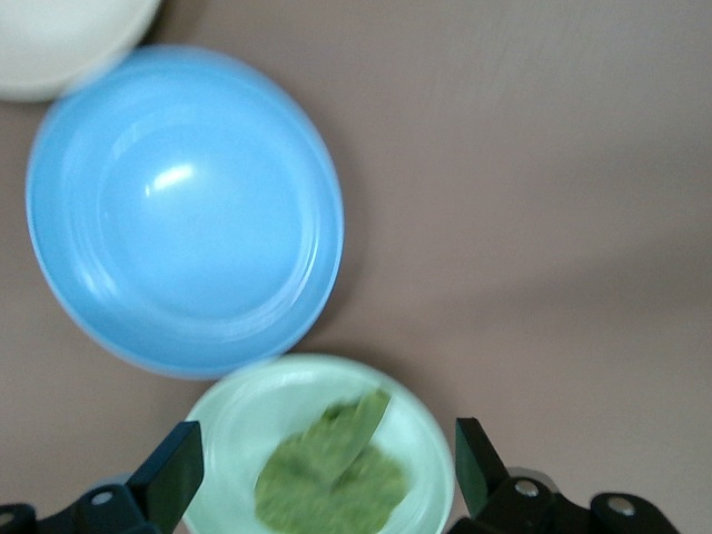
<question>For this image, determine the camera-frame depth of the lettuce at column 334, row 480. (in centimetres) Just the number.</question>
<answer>30.5</answer>
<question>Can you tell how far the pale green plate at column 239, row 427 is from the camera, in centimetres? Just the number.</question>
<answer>30.7</answer>
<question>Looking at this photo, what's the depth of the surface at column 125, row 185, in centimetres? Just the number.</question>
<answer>27.7</answer>
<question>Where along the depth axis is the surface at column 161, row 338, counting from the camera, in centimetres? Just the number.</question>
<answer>29.3</answer>
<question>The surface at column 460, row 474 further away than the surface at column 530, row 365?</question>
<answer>No.</answer>
